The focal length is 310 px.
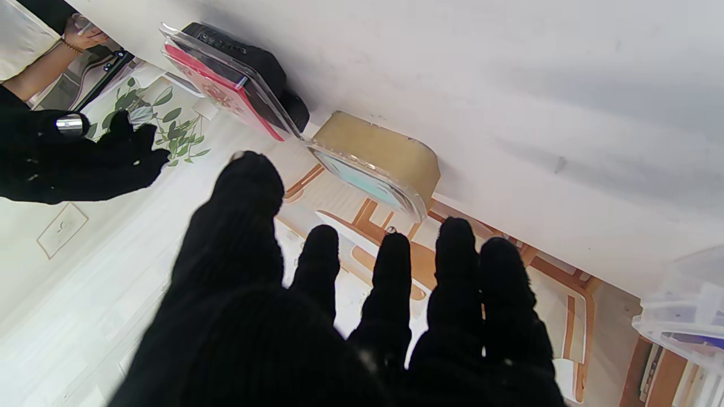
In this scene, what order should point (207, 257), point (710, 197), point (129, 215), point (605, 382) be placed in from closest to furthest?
point (207, 257) → point (710, 197) → point (605, 382) → point (129, 215)

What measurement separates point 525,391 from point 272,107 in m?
0.353

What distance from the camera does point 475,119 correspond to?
0.777 feet

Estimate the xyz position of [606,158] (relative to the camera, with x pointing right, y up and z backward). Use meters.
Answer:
(0.158, 0.027, -0.198)

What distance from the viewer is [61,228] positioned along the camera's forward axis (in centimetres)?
78.7

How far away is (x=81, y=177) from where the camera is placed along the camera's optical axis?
269mm

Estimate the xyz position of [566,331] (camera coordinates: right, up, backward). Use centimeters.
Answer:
(30.3, -19.4, -45.4)

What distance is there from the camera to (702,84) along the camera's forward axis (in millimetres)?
129

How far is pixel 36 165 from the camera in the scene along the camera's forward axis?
0.783ft

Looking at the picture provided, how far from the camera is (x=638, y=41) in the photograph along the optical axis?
12.8 cm

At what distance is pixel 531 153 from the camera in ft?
0.775

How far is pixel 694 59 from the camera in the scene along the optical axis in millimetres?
122

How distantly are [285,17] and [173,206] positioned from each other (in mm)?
646

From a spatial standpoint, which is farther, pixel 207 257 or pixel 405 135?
pixel 405 135

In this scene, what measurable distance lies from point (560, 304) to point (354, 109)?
1.408 ft

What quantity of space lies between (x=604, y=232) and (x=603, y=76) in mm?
188

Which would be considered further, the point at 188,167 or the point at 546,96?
the point at 188,167

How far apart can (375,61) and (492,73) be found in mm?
92

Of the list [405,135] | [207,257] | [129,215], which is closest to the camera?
[207,257]

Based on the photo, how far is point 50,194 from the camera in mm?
248

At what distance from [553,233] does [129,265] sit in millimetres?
821

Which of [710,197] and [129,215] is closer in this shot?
[710,197]

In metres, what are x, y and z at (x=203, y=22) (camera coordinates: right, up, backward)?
(-0.178, 0.199, -0.343)
